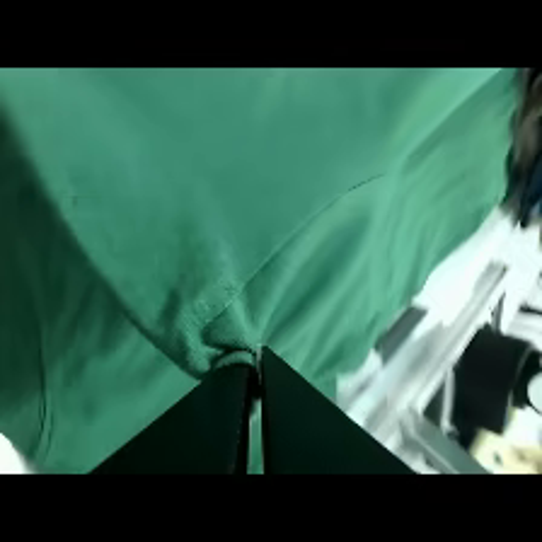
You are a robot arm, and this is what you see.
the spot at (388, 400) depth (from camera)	63.8 cm
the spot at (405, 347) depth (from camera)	62.4 cm
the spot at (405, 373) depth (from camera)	65.2 cm
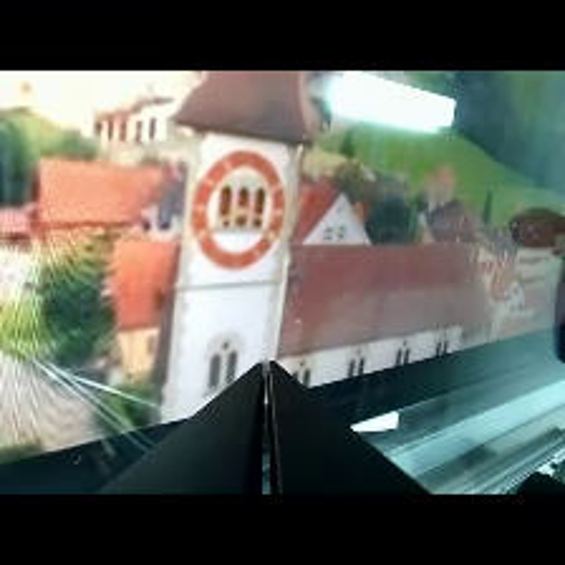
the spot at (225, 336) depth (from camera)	35.3 cm
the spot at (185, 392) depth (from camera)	34.5 cm
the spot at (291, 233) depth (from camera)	36.4 cm
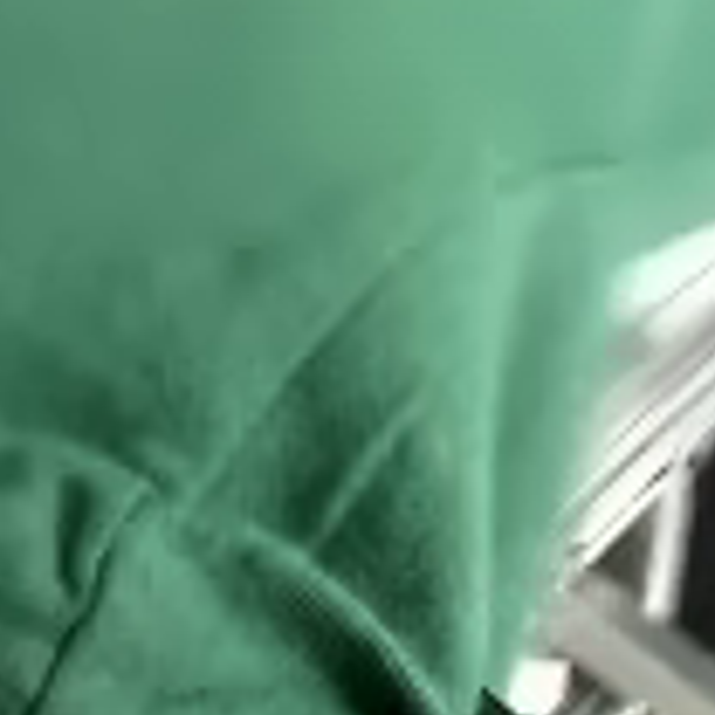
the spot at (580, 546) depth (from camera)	58.1 cm
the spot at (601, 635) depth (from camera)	52.4 cm
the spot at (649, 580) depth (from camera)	66.5 cm
